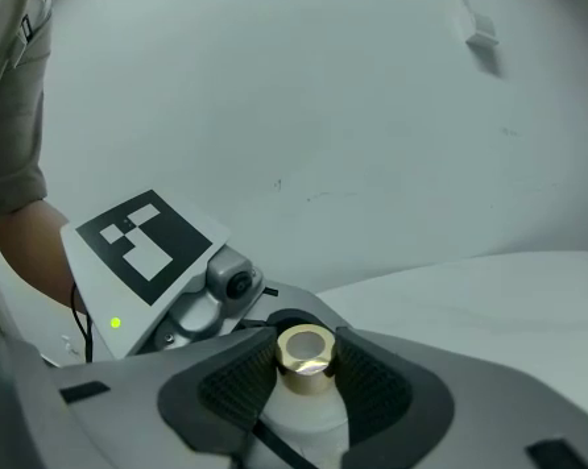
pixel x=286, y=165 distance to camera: 14 in
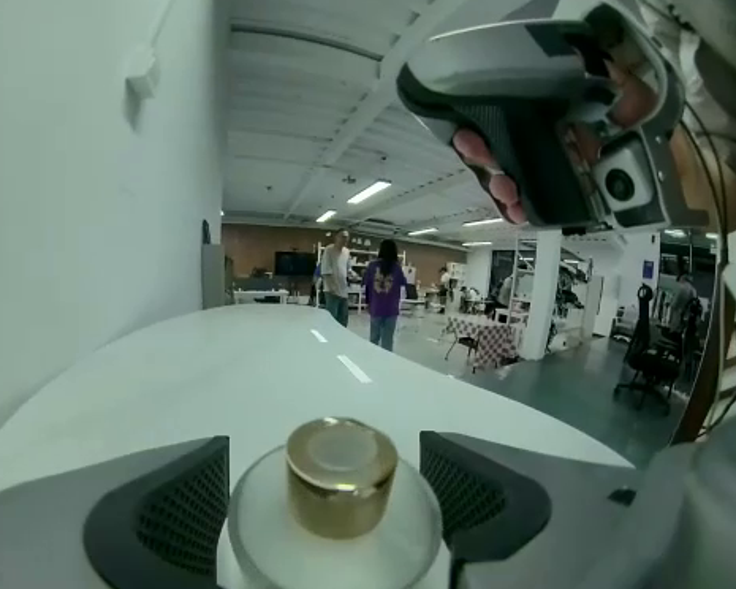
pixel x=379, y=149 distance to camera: 113 in
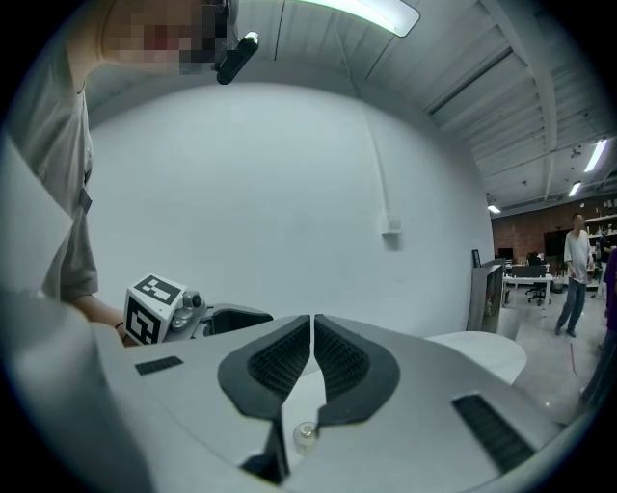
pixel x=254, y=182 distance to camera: 18 in
